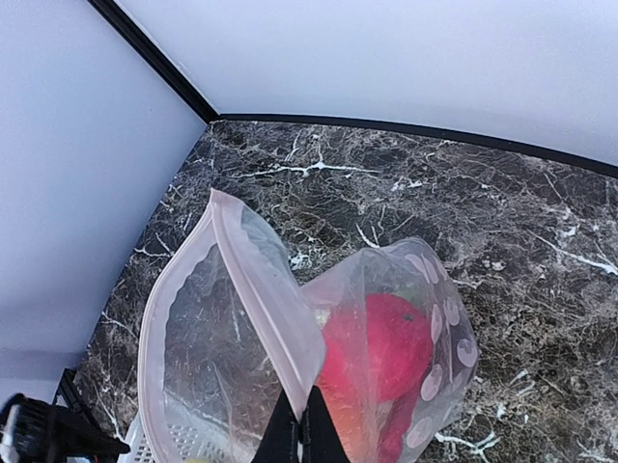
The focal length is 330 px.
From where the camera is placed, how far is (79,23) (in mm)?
466

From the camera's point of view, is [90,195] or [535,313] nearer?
[535,313]

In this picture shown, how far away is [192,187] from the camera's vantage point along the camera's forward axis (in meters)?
0.652

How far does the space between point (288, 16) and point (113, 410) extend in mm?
726

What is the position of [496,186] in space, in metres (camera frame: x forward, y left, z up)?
(0.376, -0.256, 0.059)

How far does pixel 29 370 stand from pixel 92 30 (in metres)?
0.750

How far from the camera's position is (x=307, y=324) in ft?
0.250

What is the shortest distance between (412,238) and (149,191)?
0.593m

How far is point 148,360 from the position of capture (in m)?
0.110

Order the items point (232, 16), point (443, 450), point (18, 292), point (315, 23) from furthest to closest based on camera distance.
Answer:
point (18, 292), point (232, 16), point (315, 23), point (443, 450)

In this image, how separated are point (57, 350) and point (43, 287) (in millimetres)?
161

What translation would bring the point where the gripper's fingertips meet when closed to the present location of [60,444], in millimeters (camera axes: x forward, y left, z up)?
(118, 229, -150)

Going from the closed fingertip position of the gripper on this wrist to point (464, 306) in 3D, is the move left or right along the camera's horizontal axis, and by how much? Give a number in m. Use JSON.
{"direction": "right", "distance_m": 0.186}

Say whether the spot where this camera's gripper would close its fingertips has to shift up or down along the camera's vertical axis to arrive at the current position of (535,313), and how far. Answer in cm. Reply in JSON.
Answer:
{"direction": "down", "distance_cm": 3.7}

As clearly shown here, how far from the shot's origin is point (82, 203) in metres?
0.586

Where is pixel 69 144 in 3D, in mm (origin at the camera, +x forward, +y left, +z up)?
(532, 459, 175)

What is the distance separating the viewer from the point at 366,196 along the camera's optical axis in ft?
1.505

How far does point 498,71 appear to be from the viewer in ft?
1.057

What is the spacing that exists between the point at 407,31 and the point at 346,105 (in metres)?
0.202

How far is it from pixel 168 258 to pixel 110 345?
0.731 ft

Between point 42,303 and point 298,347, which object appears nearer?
point 298,347

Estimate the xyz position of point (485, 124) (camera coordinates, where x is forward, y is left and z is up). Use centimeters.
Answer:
(41.1, -26.8, 15.5)

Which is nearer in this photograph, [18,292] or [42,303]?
[18,292]

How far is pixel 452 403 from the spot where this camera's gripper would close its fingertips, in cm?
28.8

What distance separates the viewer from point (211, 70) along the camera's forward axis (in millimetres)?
611

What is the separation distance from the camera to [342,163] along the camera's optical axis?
504mm

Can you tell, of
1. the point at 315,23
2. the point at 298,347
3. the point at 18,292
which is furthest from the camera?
the point at 18,292
